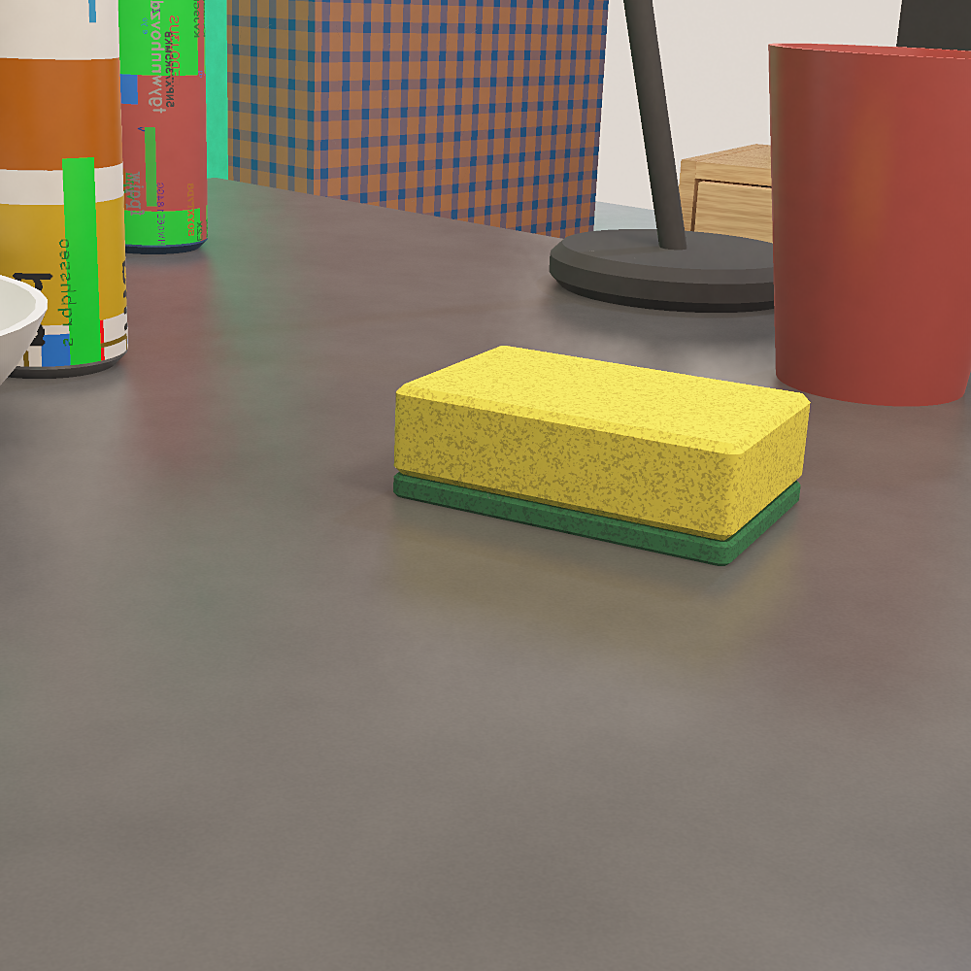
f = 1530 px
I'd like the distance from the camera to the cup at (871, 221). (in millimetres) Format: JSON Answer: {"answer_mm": 478}
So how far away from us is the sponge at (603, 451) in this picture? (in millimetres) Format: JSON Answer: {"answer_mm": 360}
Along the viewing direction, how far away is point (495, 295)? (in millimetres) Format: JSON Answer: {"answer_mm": 648}
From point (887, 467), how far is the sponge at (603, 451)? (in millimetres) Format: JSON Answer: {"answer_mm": 115}
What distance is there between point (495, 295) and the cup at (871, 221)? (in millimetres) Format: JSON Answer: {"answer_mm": 206}
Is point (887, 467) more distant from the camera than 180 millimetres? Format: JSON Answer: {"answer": true}
